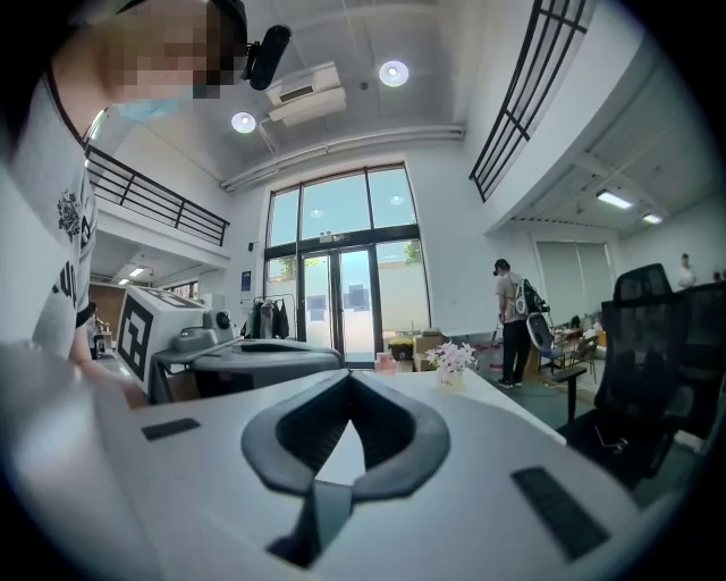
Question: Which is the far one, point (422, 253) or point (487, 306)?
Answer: point (422, 253)

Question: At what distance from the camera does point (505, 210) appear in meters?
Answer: 1.86

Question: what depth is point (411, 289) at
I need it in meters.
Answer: 3.03

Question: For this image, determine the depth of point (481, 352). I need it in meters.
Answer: 1.93

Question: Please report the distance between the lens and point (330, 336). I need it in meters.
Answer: 3.25

